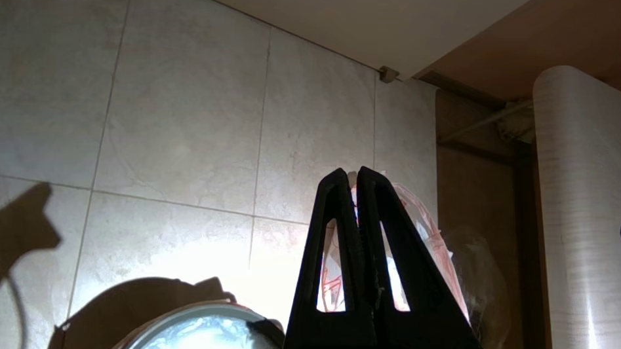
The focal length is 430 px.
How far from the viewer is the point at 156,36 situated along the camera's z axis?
0.925 metres

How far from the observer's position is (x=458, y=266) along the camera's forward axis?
1086 millimetres

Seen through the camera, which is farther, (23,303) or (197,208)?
(197,208)

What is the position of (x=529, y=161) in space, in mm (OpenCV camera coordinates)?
(708, -42, 1376)

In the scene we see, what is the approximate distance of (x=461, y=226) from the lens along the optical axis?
46.10 inches

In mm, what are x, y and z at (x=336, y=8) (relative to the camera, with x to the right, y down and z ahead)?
(57, -373, 979)

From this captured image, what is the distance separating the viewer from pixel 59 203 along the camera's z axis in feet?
2.428

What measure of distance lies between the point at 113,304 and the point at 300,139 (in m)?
0.533

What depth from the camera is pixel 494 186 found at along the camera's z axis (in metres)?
1.296

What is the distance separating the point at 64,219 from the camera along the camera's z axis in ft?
2.415

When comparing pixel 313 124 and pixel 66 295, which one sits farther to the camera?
pixel 313 124

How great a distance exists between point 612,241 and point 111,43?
1.038 m

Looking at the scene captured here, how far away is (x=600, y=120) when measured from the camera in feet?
2.803

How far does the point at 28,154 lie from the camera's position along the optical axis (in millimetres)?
742

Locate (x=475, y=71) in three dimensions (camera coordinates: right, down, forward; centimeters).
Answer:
(47.7, -29.8, 125.0)

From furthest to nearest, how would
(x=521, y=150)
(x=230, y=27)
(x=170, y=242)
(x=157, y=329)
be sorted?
1. (x=521, y=150)
2. (x=230, y=27)
3. (x=170, y=242)
4. (x=157, y=329)

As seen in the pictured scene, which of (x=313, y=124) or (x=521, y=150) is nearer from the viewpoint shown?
(x=313, y=124)

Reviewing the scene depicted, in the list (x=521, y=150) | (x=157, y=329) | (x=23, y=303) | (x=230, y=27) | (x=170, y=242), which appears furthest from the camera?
(x=521, y=150)

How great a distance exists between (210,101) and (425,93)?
662mm

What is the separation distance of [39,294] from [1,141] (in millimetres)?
269

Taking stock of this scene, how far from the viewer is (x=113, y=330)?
0.720 metres

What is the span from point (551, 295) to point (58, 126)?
93.8 centimetres

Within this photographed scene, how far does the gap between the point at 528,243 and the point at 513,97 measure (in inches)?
18.19
